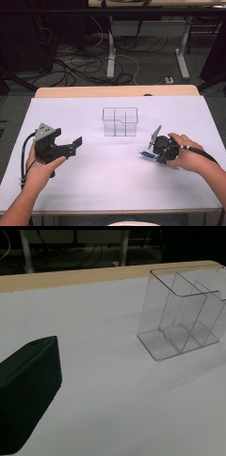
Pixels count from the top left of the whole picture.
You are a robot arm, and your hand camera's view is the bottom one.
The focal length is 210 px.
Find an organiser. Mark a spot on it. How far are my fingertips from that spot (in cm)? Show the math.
Where the fingertips would meet: at (158, 357), depth ~ 11.4 cm
Organiser: at (189, 315), depth ~ 23.9 cm
Forward = object depth - fingertip depth = 23.9 - 11.4 = 12.5 cm
Right of the fingertips ~ 4.6 cm
Down from the fingertips ~ -4.0 cm
Total distance = sqrt(forward**2 + right**2 + down**2) = sqrt(12.5**2 + 4.6**2 + (-4.0)**2) = 13.9 cm
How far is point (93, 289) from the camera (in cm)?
38.3
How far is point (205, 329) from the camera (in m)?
0.28
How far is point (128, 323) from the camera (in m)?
0.33
